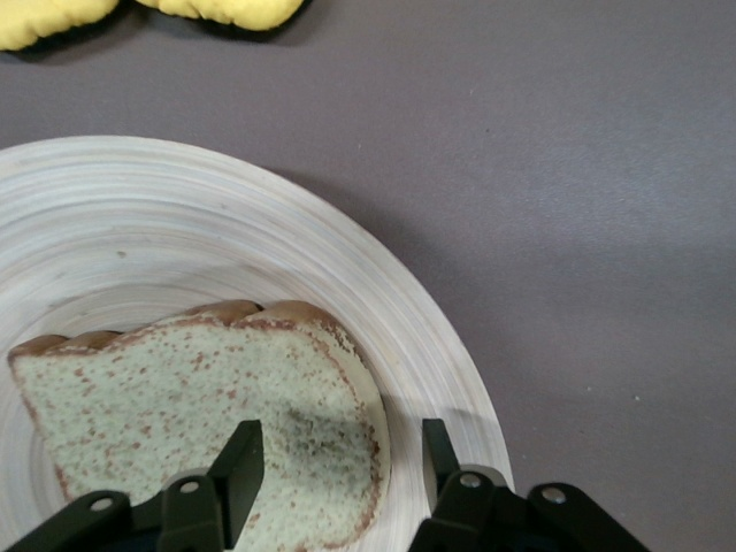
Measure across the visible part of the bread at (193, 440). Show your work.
Real span ≈ 13.5 cm
Edge pixels: (57, 466), (381, 405)
Apparent span = √((381 − 57)² + (466 − 405)²) = 330 px
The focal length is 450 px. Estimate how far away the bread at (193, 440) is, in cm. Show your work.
Depth = focal length × real span ÷ apparent span = 450 × 13.5 ÷ 330 = 18.4 cm
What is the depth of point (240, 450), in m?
0.14
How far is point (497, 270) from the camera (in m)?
0.19
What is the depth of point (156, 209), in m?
0.17
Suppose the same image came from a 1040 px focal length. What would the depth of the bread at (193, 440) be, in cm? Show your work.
Depth = focal length × real span ÷ apparent span = 1040 × 13.5 ÷ 330 = 42.5 cm
